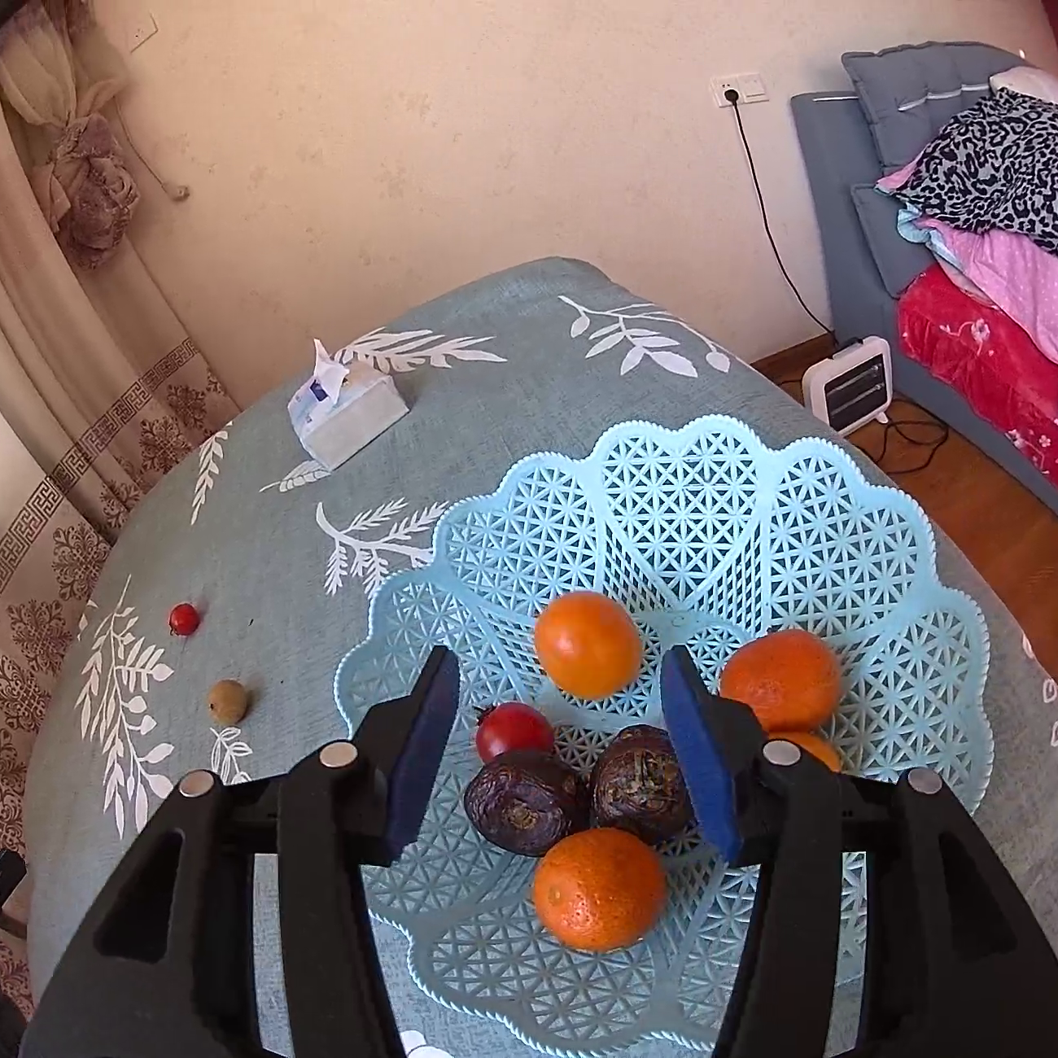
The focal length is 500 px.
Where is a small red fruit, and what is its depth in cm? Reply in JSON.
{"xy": [513, 730], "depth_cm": 16.8}
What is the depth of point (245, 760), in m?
0.229
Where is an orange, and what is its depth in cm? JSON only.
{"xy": [588, 646], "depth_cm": 16.3}
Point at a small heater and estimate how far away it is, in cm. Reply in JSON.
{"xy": [854, 386], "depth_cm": 108.3}
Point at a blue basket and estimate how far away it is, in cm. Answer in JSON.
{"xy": [723, 504], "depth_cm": 19.2}
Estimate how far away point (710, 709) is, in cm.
9.1
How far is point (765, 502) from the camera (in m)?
0.179
